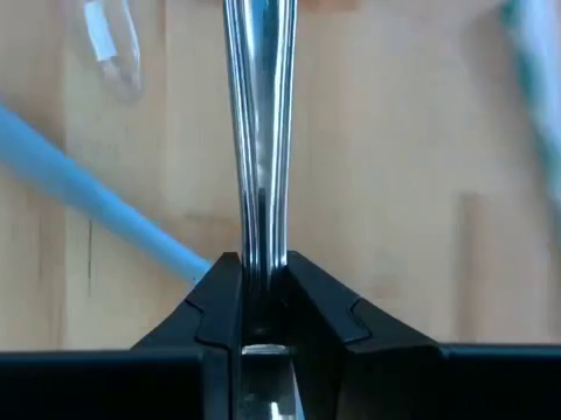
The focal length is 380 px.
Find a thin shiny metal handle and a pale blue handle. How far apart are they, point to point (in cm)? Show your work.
Thin shiny metal handle: at (260, 19), depth ~ 9.4 cm
Pale blue handle: at (18, 147), depth ~ 16.5 cm
Gap across the image ~ 10.2 cm
Depth gap = 16.5 - 9.4 = 7.1 cm
Straight-line distance = sqrt(gap across the image**2 + depth gap**2) = sqrt(10.2**2 + 7.1**2) = 12.4 cm
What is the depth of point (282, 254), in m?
0.096
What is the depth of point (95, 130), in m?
0.176
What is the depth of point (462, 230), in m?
0.173
